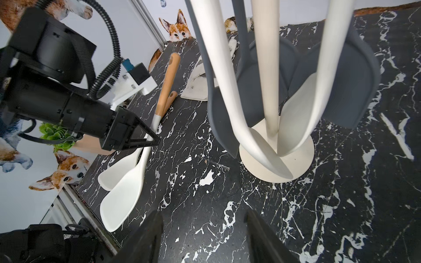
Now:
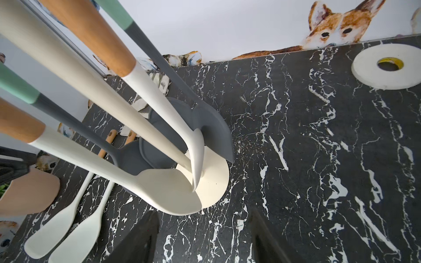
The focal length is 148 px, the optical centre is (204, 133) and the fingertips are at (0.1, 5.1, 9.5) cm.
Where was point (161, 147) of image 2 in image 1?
[268, 94]
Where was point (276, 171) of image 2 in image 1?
[390, 158]
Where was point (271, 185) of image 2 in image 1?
[381, 174]
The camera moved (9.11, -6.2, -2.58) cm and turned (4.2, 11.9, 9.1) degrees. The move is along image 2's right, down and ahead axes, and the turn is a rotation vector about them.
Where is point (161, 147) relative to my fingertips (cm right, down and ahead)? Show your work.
Same point in image 1: (268, 94)
Lens distortion: small
Without the rotation = (268, 94) rotated by (-4.2, -11.9, -9.1) degrees = (228, 101)
Parallax in x = 228 − 161 = 67 px
Pixels from centre = 228 − 204 = 24 px
Depth = (focal length × move right − pixels from centre × move ahead) ÷ parallax = (148 × 9.11 − 24 × (-2.58)) ÷ 67 = (1348.28 − (-61.92)) ÷ 67 = 1410.2 ÷ 67 = 21.0 cm
Right of the camera = (x − centre x) × depth ÷ focal length = (161 − 204) × 21.0 ÷ 148 = -6.1 cm
Down from the camera = (y − centre y) × depth ÷ focal length = (147 − 133) × 21.0 ÷ 148 = 2.0 cm
Offset = (right, down, depth) − fingertips = (-6.1, 2.0, 21.0) − (0.1, 5.1, 9.5) = (-6.2, -3.1, 11.5) cm
If I closed now, would that point be between the fingertips? no
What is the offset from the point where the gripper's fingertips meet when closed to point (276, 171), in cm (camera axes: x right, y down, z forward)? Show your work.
Same point in image 1: (390, 158)
Lens distortion: small
Without the rotation = (390, 158) rotated by (-4.2, -11.9, -9.1) degrees = (329, 141)
Parallax in x = 329 − 276 = 53 px
Pixels from centre = 329 − 204 = 125 px
Depth = (focal length × move right − pixels from centre × move ahead) ÷ parallax = (148 × 9.11 − 125 × (-2.58)) ÷ 53 = (1348.28 − (-322.5)) ÷ 53 = 1670.78 ÷ 53 = 31.5 cm
Right of the camera ≈ 15.4 cm
Down from the camera ≈ 7.7 cm
Offset = (right, down, depth) − fingertips = (15.4, 7.7, 31.5) − (0.1, 5.1, 9.5) = (15.3, 2.6, 22.0) cm
If I closed now, would that point be between the fingertips? no
